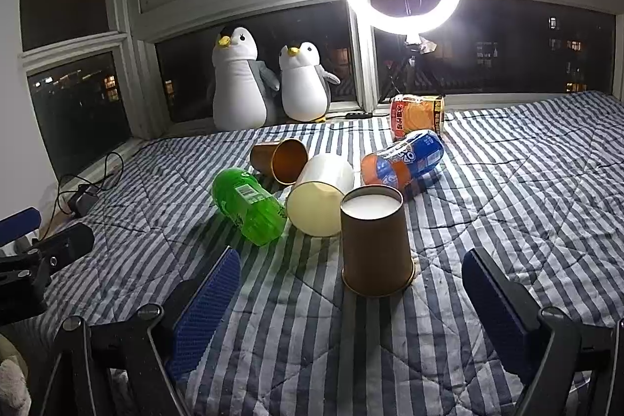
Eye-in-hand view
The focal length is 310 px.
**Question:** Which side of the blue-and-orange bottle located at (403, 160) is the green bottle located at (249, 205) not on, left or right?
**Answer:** Right.

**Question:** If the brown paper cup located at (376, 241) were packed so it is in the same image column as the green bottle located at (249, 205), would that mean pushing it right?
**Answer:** No.

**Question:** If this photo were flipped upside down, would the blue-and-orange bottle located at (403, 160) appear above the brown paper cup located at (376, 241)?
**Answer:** No.

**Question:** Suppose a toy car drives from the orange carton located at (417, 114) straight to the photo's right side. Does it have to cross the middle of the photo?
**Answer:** No.

